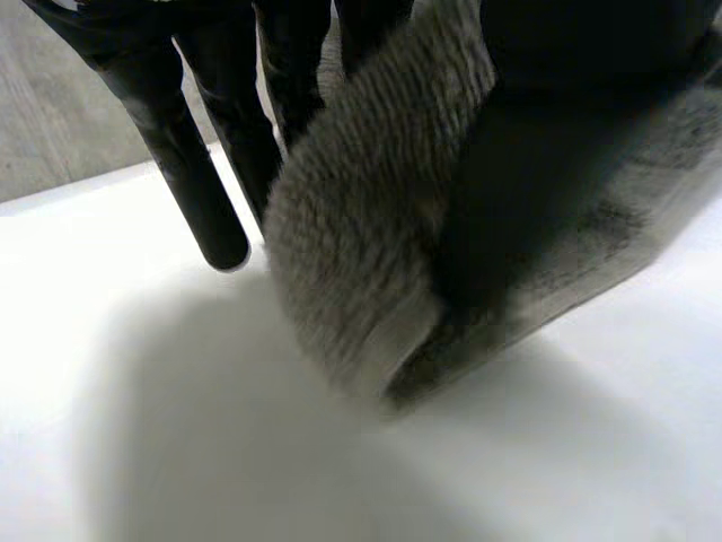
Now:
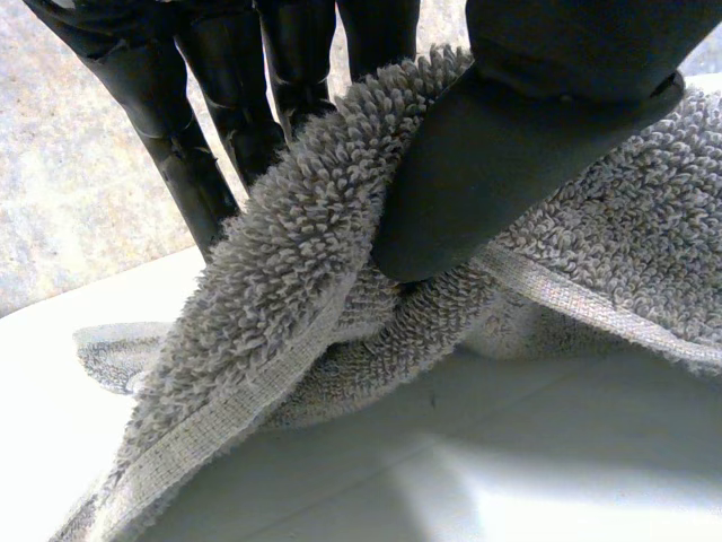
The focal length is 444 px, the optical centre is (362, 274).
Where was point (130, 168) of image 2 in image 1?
out of view
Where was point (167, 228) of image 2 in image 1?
out of view
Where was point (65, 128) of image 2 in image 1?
out of view
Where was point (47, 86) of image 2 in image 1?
out of view
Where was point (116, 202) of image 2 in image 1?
out of view
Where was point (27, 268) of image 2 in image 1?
out of view
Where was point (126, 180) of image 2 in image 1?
out of view
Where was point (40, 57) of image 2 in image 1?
out of view
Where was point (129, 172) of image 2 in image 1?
out of view
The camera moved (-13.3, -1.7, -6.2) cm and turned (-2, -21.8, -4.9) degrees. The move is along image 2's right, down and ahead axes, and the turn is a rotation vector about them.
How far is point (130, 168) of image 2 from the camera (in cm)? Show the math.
In image 1: out of view, so can't triangulate
Estimated depth ~ 60.0 cm
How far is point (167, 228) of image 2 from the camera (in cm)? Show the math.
In image 1: out of view, so can't triangulate
Estimated depth ~ 63.8 cm
